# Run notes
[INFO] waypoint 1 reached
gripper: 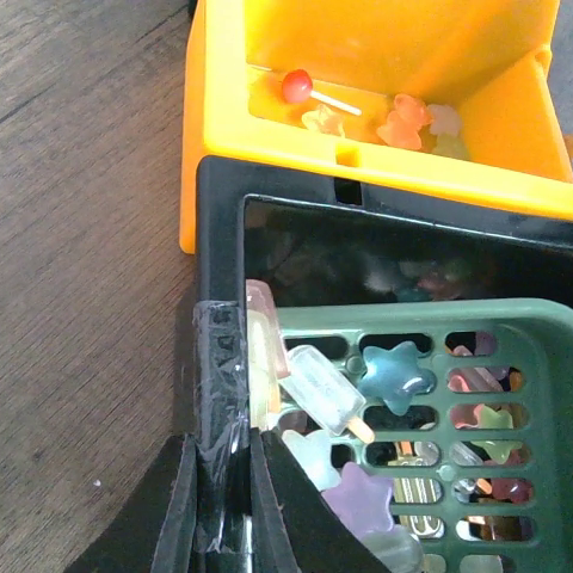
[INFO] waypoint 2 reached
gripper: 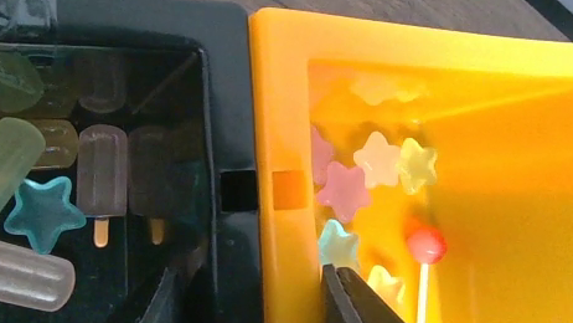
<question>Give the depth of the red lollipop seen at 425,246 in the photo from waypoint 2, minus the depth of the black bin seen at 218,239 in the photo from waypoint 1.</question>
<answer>8.4 centimeters</answer>
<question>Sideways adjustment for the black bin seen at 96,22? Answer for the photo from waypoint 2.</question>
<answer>left: 2.6 centimeters</answer>
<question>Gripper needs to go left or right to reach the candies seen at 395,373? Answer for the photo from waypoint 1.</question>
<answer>right</answer>
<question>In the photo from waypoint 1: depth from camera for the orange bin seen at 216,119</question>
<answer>10.4 centimeters</answer>
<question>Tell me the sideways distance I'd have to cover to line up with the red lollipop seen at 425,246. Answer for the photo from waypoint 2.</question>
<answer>right: 6.5 centimeters</answer>
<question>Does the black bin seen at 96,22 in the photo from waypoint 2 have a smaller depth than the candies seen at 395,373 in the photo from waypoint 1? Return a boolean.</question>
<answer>true</answer>
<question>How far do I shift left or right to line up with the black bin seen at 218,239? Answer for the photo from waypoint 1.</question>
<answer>left: 0.1 centimeters</answer>
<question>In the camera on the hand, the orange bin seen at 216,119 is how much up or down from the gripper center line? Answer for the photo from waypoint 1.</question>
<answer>up: 6.2 centimeters</answer>
